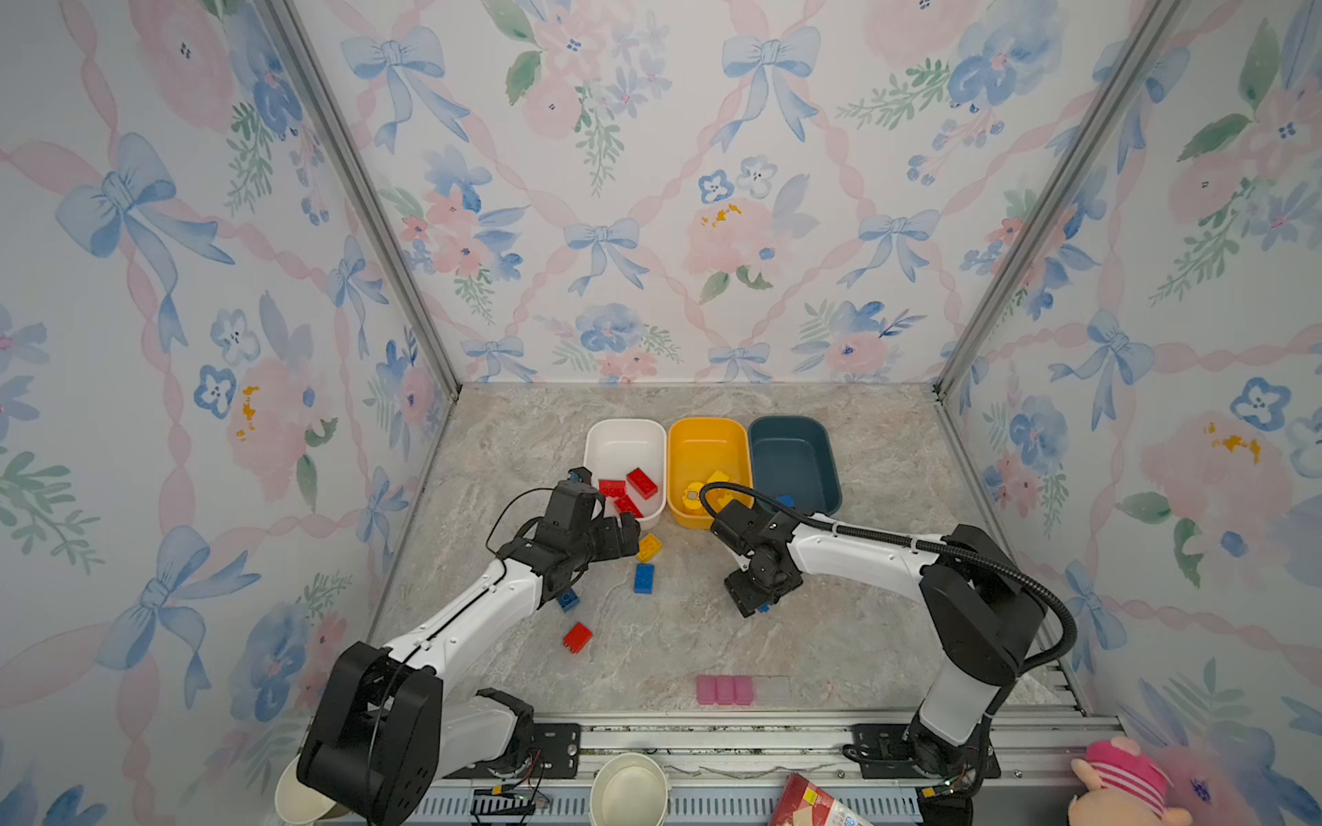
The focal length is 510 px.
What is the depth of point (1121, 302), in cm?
78.6
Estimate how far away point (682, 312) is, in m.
1.108
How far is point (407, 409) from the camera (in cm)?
108.4
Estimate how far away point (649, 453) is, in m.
1.080
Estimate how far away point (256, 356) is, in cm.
66.1
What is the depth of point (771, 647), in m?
0.856
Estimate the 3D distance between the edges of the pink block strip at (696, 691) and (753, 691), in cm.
9.1
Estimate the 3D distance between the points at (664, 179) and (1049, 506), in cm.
90.5
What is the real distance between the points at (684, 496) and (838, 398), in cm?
48.0
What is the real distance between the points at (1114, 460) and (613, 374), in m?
0.956
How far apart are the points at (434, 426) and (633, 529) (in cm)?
65.9
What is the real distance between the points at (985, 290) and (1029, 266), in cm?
9.2
